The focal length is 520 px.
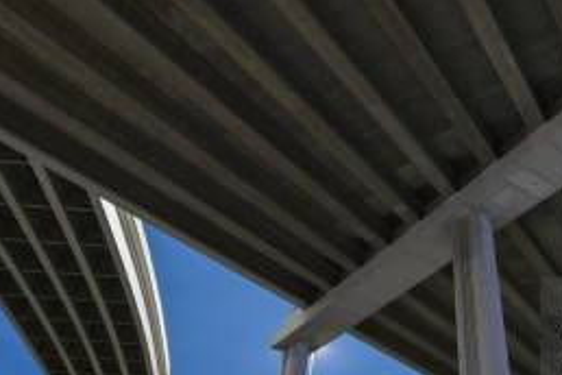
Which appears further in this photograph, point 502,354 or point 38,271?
point 38,271

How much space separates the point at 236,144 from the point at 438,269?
611 centimetres

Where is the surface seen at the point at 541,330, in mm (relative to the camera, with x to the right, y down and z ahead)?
(8719, 4824, 15896)

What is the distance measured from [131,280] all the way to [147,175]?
10738 mm

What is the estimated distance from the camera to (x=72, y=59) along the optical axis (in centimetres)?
976

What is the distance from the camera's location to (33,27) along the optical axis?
941 cm

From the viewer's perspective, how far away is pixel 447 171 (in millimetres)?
11006

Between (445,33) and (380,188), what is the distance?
3.90 meters

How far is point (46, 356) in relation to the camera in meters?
28.5

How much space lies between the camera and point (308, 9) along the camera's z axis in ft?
27.1

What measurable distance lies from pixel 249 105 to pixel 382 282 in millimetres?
5669

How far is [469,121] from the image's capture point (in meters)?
9.47

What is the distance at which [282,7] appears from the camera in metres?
8.17

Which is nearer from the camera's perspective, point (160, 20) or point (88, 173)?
point (160, 20)

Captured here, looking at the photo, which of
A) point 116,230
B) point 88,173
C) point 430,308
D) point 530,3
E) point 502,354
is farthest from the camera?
point 116,230

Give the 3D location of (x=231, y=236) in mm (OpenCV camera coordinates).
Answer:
(-1004, 1230, 13817)

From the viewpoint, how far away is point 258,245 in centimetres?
1332

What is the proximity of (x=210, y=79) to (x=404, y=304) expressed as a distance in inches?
357

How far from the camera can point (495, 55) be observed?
26.6 ft

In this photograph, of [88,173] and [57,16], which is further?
[88,173]

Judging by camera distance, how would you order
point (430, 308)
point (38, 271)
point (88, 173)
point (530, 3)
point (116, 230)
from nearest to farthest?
1. point (530, 3)
2. point (88, 173)
3. point (430, 308)
4. point (116, 230)
5. point (38, 271)

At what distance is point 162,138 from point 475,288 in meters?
6.86

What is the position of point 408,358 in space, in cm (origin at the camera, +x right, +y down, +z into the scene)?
(443, 585, 1728)
